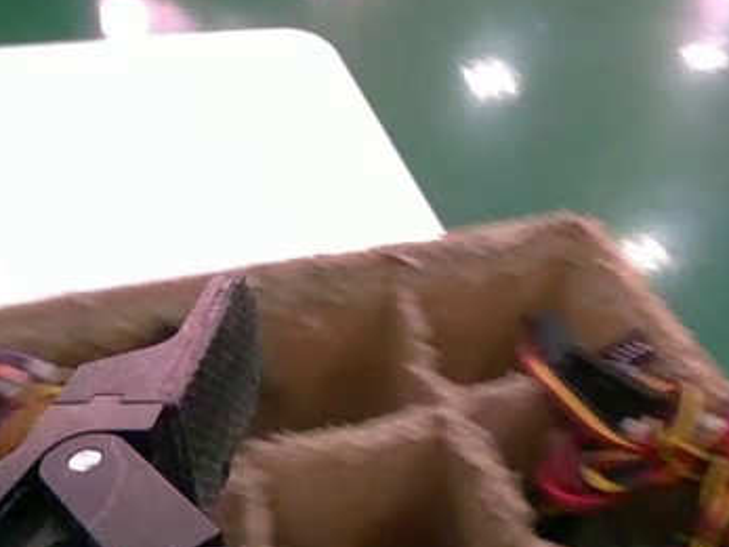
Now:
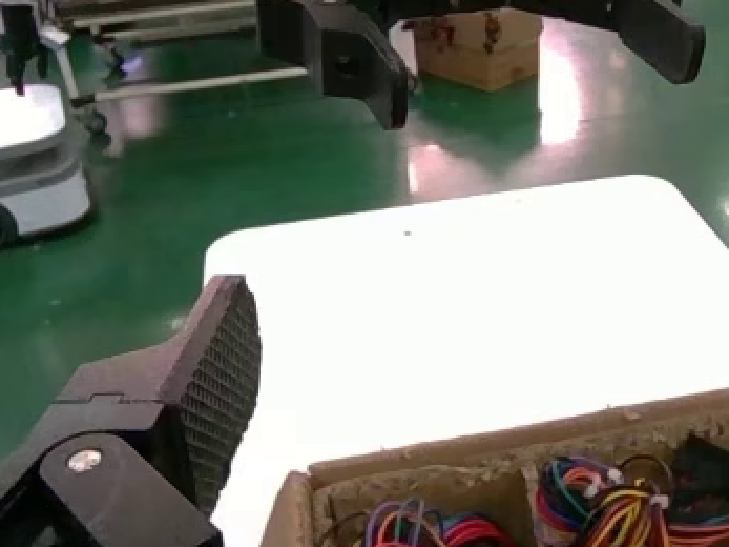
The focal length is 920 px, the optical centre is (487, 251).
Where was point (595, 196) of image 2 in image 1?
[248, 51]
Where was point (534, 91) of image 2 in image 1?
out of view
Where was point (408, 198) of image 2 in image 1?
[86, 36]
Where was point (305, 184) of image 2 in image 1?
out of view
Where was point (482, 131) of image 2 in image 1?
out of view
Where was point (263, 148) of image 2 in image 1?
out of view
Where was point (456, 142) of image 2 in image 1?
out of view
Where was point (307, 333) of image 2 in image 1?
out of view
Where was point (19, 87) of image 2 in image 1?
out of view
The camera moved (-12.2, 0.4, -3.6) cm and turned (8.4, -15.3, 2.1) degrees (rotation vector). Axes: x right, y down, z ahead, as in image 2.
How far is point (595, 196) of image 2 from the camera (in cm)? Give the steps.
Same point in image 1: (248, 51)
Lens distortion: small
Without the rotation = (248, 51) rotated by (-8.4, 15.3, -2.1) degrees = (497, 198)
Shift in x = 497 − 595 = -98 px
Pixels from centre = 497 − 487 = 10 px
Depth = (focal length × move right − pixels from centre × move ahead) / shift = (920 × (-12.2) − 10 × (-3.6)) / (-98) = (-11224 − (-36)) / (-98) = -11188 / (-98) = 114.2 cm
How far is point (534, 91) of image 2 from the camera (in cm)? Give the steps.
Same point in image 1: out of view, so can't triangulate
Depth ≈ 309.4 cm
